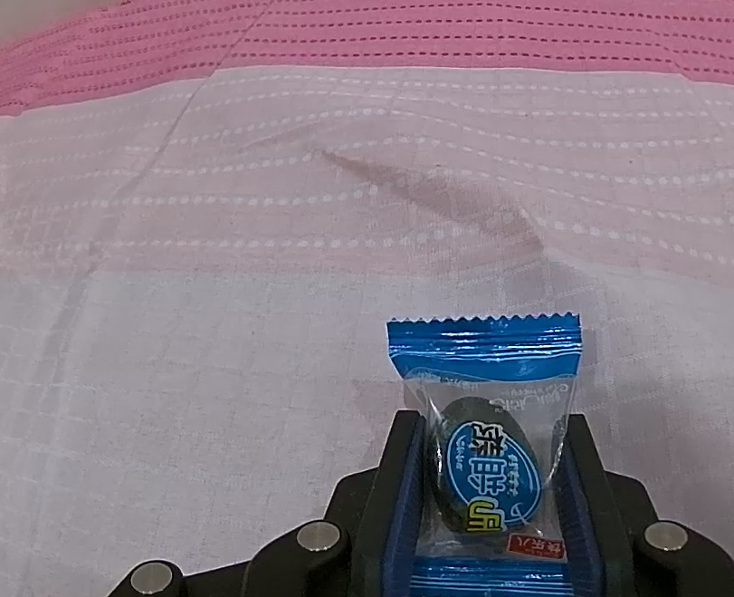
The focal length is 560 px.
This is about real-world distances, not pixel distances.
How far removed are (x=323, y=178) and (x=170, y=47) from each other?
0.18 m

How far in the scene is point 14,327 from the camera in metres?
0.18

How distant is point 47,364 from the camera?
0.16 metres

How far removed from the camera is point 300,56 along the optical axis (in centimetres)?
26.2

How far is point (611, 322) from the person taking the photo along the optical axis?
5.52 inches

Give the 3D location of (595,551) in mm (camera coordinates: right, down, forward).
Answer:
(33, 38, 72)

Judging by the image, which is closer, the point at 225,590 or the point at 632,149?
the point at 225,590

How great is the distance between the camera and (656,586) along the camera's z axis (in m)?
0.07

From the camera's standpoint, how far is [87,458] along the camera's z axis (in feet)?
0.46

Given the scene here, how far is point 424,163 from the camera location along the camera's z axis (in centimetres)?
19.2

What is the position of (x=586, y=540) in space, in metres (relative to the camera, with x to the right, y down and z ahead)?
(0.032, 0.038, 0.076)

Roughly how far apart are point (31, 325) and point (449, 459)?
0.16 m

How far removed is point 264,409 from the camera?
0.467 ft

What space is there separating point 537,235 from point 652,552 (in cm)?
11.3

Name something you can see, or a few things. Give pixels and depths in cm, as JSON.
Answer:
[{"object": "blue candy packet", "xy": [486, 454], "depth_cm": 10.1}]

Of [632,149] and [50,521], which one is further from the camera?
[632,149]

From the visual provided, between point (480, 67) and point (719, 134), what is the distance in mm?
110

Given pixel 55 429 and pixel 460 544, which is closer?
pixel 460 544
